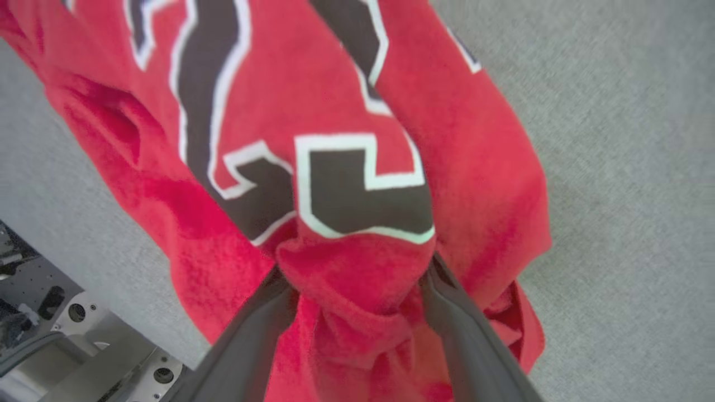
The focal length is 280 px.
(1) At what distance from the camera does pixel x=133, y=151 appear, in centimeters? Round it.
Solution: About 11 cm
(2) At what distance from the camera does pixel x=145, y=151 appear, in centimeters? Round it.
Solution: About 11 cm
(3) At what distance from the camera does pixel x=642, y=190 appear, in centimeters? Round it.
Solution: About 13 cm
